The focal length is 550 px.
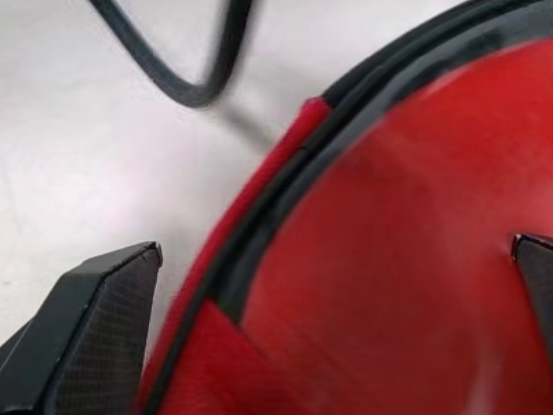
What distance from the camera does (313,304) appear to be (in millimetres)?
98

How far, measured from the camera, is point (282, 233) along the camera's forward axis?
102 millimetres

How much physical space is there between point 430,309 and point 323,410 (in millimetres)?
28

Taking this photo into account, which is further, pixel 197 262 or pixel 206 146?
pixel 206 146

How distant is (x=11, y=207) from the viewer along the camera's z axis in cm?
14.3

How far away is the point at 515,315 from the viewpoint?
9.9cm

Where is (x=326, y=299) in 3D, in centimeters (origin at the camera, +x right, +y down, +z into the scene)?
(0.9, 1.7, 9.8)

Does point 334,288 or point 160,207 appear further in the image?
point 160,207

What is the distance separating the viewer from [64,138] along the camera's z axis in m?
0.153

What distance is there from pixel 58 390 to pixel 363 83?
0.261 ft

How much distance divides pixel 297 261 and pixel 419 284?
0.078 ft

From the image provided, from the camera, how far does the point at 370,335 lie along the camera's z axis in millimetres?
97

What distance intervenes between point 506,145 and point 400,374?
0.053 m

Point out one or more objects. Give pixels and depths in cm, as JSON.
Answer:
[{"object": "table tennis paddle", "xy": [437, 182], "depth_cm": 10.9}]

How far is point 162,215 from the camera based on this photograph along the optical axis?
13.8cm

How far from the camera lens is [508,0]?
11.9cm

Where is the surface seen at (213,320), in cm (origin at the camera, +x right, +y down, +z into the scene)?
(-1.1, 1.9, 9.3)

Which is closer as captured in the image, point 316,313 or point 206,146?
point 316,313
